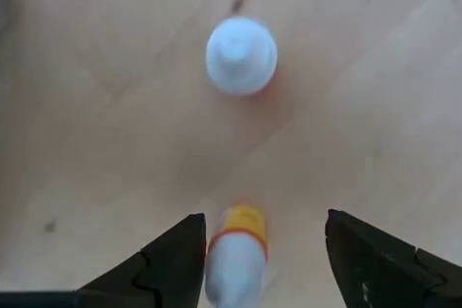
### Suppose scene points in front of the lens get negative z values. Which object's z is the minimum of the two, the tiny white-capped bottle @ [236, 248] or the tiny white-topped bottle @ [241, 52]?
the tiny white-capped bottle

### If you read the image row by row starting at the bottom edge, which of the tiny white-capped bottle @ [236, 248] or the tiny white-topped bottle @ [241, 52] comes up first?
the tiny white-capped bottle

### Which fits the blank to make this false, closer to or farther from: 'the tiny white-capped bottle @ [236, 248] is ___ the camera than the tiny white-topped bottle @ [241, 52]'?
closer to

